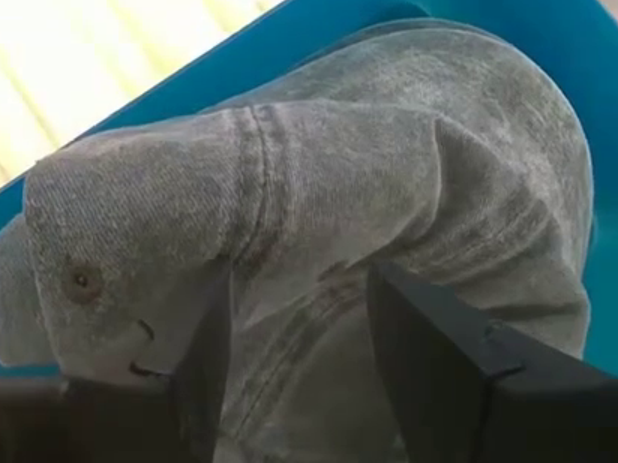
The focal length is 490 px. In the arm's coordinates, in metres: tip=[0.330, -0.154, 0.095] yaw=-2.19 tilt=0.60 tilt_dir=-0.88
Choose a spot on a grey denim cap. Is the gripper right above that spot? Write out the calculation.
Grey denim cap: pixel (384, 180)
Spot straight below the gripper: (300, 279)
Offset right in the picture ≈ 0.020 m
Offset up in the picture ≈ 0.023 m
Picture right, in the arm's axes = (cos(yaw), sin(yaw)) = (cos(-2.19), sin(-2.19)) = (-0.580, -0.814)
Picture up, in the arm's axes = (-sin(yaw), cos(yaw)) = (0.814, -0.580)
Move = offset right × picture right + offset up × picture up = 0.020 × (-0.580, -0.814) + 0.023 × (0.814, -0.580) = (0.007, -0.030) m
Target = tip + move = (0.330, -0.154) + (0.007, -0.030) = (0.337, -0.184) m
Distance to move = √(0.007² + (-0.030)²) = 0.031 m
Lined up (within 0.02 m)? 0.031 ≥ 0.02, so no
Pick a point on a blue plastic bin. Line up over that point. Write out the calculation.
Blue plastic bin: pixel (540, 14)
Spot straight below the gripper: (300, 279)
Offset right in the picture ≈ 0.129 m
Offset up in the picture ≈ 0.122 m
Picture right, in the arm's axes = (cos(yaw), sin(yaw)) = (cos(-2.19), sin(-2.19)) = (-0.580, -0.814)
Picture up, in the arm's axes = (-sin(yaw), cos(yaw)) = (0.814, -0.580)
Move = offset right × picture right + offset up × picture up = 0.129 × (-0.580, -0.814) + 0.122 × (0.814, -0.580) = (0.024, -0.176) m
Target = tip + move = (0.330, -0.154) + (0.024, -0.176) = (0.354, -0.330) m
Distance to move = √(0.024² + (-0.176)²) = 0.178 m
Lined up already (within 0.02 m)? 0.178 ≥ 0.02, so no
